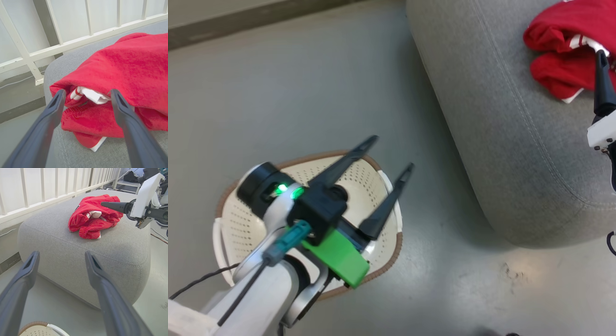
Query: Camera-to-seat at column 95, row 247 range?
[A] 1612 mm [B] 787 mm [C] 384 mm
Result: C
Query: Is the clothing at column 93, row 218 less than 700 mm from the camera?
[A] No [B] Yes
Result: B
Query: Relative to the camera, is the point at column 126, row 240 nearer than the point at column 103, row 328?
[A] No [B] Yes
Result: B
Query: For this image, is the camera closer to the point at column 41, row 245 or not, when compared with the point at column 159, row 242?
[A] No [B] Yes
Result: B
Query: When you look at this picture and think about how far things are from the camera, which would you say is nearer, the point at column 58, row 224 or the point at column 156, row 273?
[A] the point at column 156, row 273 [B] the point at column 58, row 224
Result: B
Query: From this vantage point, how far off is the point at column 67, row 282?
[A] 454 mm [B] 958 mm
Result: A
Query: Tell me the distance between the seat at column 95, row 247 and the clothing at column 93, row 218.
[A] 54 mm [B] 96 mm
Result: B
